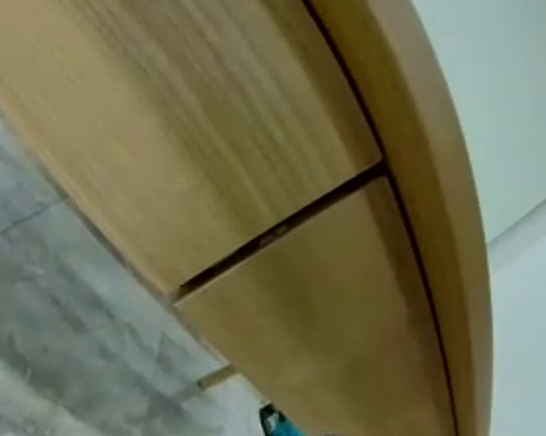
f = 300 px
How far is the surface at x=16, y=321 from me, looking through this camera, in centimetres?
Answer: Its depth is about 32.6 cm.
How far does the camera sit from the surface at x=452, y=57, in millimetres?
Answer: Estimated at 1065 mm.
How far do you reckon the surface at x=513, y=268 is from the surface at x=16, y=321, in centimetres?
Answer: Approximately 171.7 cm.
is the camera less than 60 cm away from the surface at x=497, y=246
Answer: No
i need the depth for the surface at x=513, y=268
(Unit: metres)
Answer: Around 1.172 m.
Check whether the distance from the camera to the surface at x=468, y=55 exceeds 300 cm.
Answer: No
